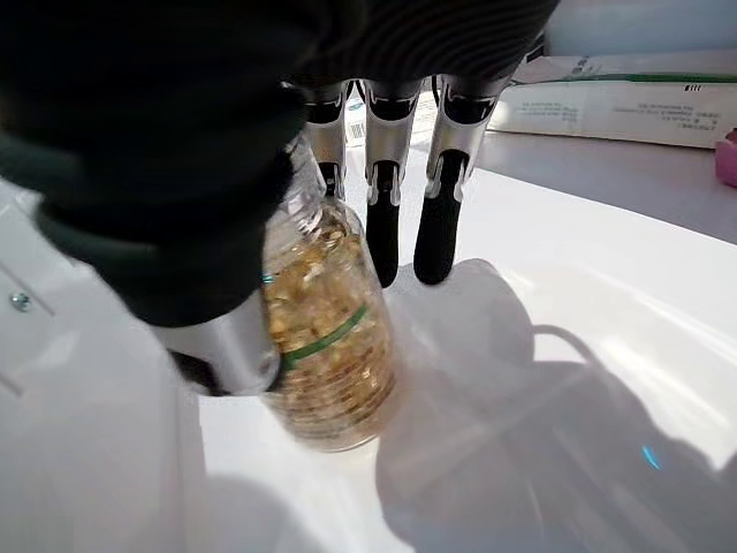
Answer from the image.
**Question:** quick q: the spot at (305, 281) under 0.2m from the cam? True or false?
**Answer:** true

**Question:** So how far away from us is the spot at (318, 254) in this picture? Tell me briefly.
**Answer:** The camera is separated from the spot at (318, 254) by 0.092m.

